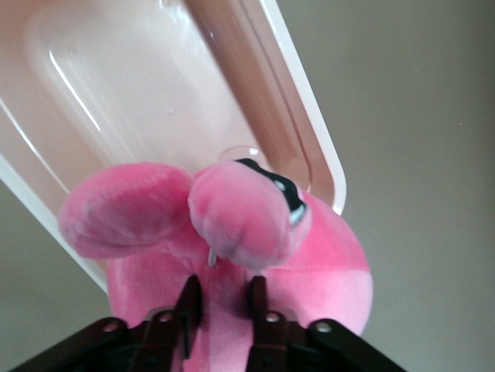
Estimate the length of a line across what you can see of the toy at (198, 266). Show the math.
True size ≈ 14.7 cm
Edges: (108, 269), (365, 261)
Size in the image = √((365 - 108)² + (269 - 261)²) = 257 px
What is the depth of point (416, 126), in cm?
42.9
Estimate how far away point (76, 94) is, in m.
0.333
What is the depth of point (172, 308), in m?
0.137
